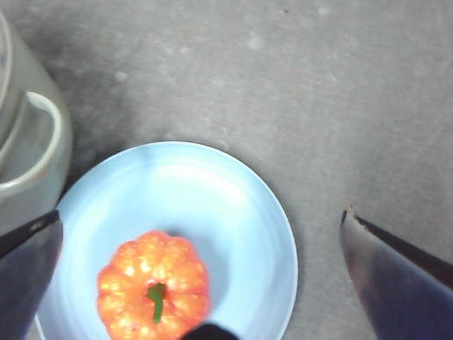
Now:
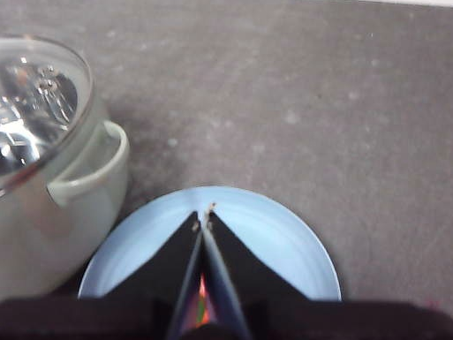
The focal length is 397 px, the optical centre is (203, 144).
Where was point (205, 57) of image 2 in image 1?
out of view
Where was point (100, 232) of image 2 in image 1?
[48, 206]
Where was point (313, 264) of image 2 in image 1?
[272, 223]
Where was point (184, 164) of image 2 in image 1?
[136, 105]
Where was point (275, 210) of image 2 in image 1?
[234, 166]
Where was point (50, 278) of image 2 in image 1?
hidden
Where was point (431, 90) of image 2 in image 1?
[408, 4]
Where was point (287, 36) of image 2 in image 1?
out of view
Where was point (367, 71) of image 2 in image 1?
out of view
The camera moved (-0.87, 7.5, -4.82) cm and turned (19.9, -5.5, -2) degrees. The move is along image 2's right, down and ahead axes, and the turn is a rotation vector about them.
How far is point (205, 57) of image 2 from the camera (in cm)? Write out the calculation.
In image 1: out of view, so can't triangulate
Depth ≈ 59.5 cm
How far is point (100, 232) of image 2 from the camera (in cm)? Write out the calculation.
In image 1: (48, 206)
Lens distortion: small
With the camera's turn undone = (48, 206) rotated by (-19.9, 5.5, 2) degrees = (70, 351)
Parallax in y = 351 − 232 = 119 px
Pixels from centre = 351 − 144 = 207 px
Depth = (focal length × move down − pixels from centre × move ahead) / parallax = (397 × 7.5 − 207 × (-4.82)) / 119 = (2977.5 − (-997.74)) / 119 = 3975.24 / 119 = 33.4 cm
